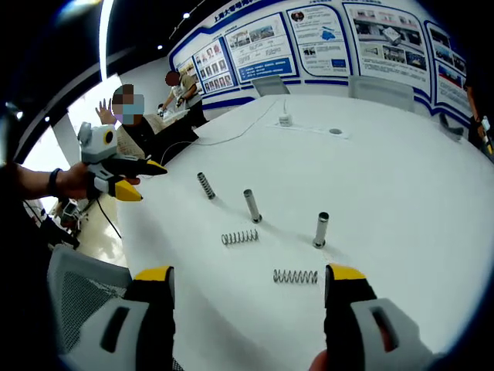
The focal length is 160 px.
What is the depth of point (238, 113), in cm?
82.0
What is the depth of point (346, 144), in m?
0.348
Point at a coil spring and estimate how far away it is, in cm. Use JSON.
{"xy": [235, 237], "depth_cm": 22.9}
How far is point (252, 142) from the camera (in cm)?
47.2
